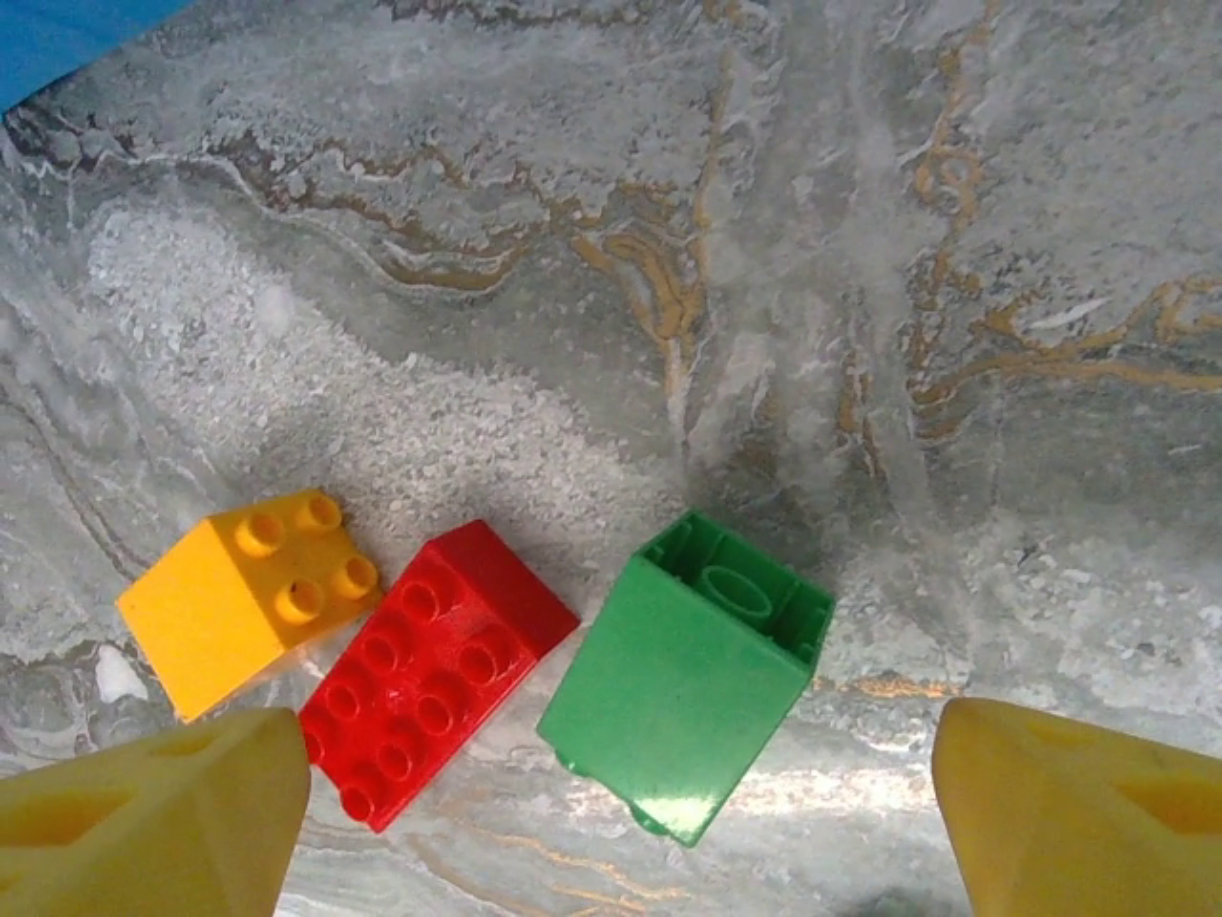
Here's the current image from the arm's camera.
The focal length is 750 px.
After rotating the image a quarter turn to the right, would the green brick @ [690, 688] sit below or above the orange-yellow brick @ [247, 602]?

below

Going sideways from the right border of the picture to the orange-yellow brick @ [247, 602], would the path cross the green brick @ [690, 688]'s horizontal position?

yes

